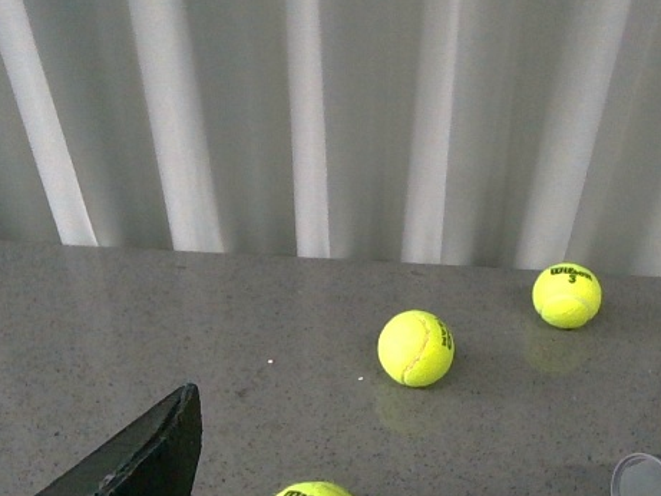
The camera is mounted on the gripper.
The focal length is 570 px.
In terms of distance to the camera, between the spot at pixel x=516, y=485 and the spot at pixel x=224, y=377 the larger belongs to the spot at pixel x=224, y=377.
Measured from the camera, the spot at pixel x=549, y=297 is 57.2 cm away.
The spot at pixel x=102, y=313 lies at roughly 60.8 cm from the camera.
